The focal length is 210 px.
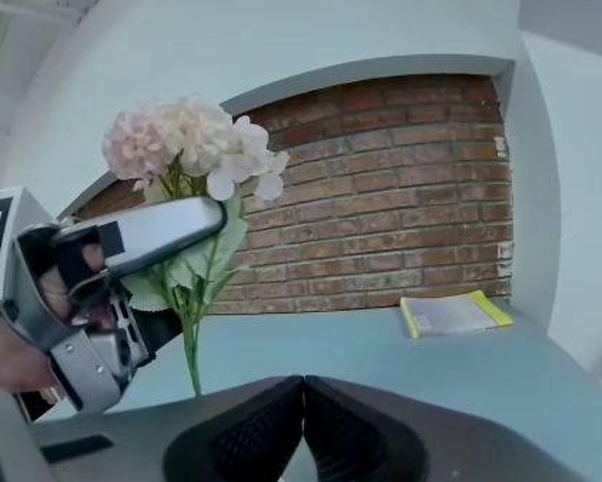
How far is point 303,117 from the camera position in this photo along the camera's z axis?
0.621 m

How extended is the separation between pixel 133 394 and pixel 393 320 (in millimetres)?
706

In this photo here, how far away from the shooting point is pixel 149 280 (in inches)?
4.95

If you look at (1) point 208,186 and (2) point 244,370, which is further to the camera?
(2) point 244,370

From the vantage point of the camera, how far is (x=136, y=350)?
135 millimetres

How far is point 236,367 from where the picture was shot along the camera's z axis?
451 mm

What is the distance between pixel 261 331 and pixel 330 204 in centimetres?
43.7

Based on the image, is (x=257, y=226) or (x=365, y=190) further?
(x=257, y=226)

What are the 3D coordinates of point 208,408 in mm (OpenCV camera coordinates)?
(-34, 59, 60)

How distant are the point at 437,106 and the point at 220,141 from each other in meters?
0.672

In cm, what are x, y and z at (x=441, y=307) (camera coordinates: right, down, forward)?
(39.3, 17.6, 51.4)

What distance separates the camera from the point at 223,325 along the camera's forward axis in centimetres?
69.7

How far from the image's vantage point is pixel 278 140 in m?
0.650

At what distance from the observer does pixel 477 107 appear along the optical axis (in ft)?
1.574

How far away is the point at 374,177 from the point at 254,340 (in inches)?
22.86

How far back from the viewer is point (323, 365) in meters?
0.409

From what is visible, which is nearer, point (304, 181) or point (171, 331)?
point (171, 331)

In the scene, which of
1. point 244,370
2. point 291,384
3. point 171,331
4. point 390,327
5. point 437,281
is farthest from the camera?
point 437,281

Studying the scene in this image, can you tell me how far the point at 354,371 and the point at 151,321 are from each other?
0.378 meters

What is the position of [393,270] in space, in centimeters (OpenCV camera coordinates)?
(27.6, 8.3, 61.0)

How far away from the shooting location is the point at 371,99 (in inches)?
22.14

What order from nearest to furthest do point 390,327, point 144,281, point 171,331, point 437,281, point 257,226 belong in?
1. point 144,281
2. point 171,331
3. point 390,327
4. point 437,281
5. point 257,226

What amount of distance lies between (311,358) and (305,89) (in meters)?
0.694
